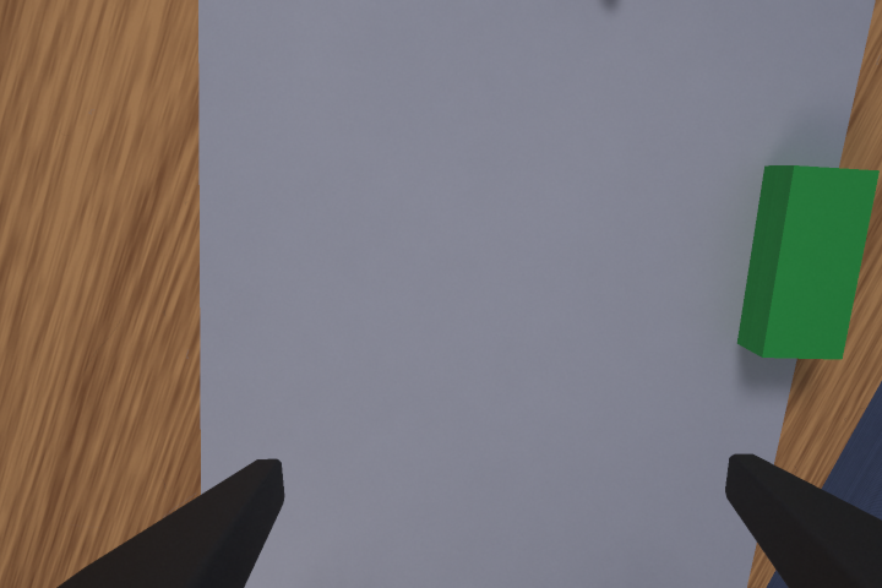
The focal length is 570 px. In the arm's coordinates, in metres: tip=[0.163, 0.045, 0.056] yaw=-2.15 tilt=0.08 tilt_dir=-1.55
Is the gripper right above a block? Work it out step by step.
Block: pixel (805, 260)
Spot straight below the gripper: (473, 352)
Gap right in the picture ≈ 0.121 m
Gap up in the picture ≈ 0.038 m
Picture right, in the arm's axes = (cos(yaw), sin(yaw)) = (cos(-2.15), sin(-2.15)) = (-0.547, -0.837)
Picture up, in the arm's axes = (-sin(yaw), cos(yaw)) = (0.837, -0.547)
Move = gap right × picture right + gap up × picture up = 0.121 × (-0.547, -0.837) + 0.038 × (0.837, -0.547) = (-0.034, -0.122) m
New position = tip + move = (0.163, 0.045) + (-0.034, -0.122) = (0.129, -0.077) m
Length of the move = √((-0.034)² + (-0.122)²) = 0.127 m
Lined up (within 0.02 m)? 0.127 ≥ 0.02, so no
